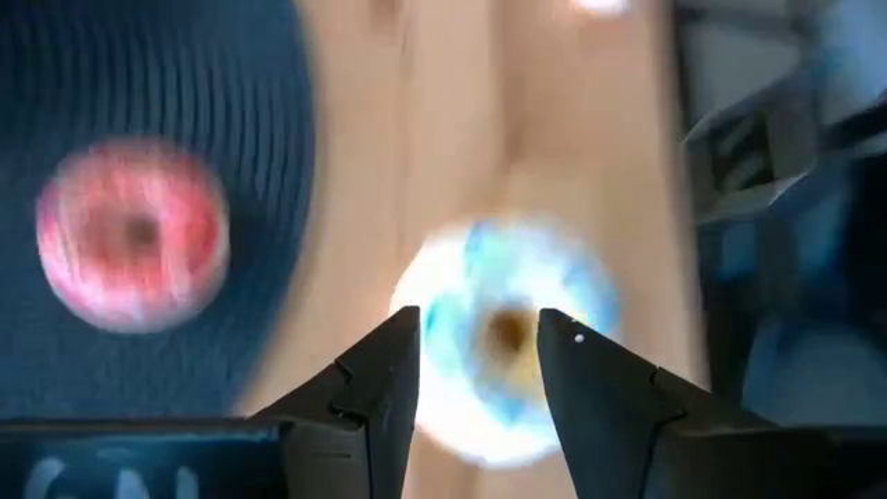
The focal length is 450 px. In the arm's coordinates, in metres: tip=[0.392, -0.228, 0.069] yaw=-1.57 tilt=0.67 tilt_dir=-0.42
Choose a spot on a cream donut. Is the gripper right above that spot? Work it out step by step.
Cream donut: at (502, 330)
Going straight down, the gripper lands at: (428, 345)
Error right in the image ≈ 0.028 m
Error up in the image ≈ 0.006 m
Image right, in the arm's axes = (cos(yaw), sin(yaw)) = (cos(-1.57), sin(-1.57)) = (0.001, -1.000)
Image up, in the arm's axes = (-sin(yaw), cos(yaw)) = (1.000, 0.001)
Move = error right × image right + error up × image up = 0.028 × (0.001, -1.000) + 0.006 × (1.000, 0.001) = (0.006, -0.028) m
Target = tip + move = (0.392, -0.228) + (0.006, -0.028) = (0.398, -0.256) m
Distance to move = √(0.006² + (-0.028)²) = 0.029 m
Lined up (within 0.02 m)? 0.029 ≥ 0.02, so no
